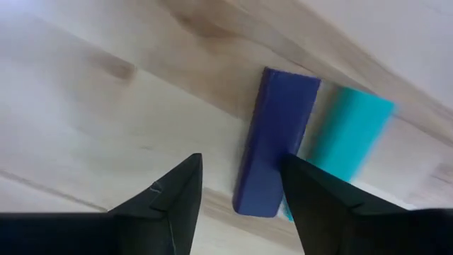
**Question:** On a slide of this picture viewed from its reverse side, which way from the cyan block at (347, 134) is the purple block at (275, 142), left or right?
A: left B: right
**Answer:** B: right

**Question:** Suppose the purple block at (275, 142) leans over sideways onto the cyan block at (347, 134). Which side of the purple block at (275, 142) should be propped, right or left, camera's view?
A: right B: left
**Answer:** A: right

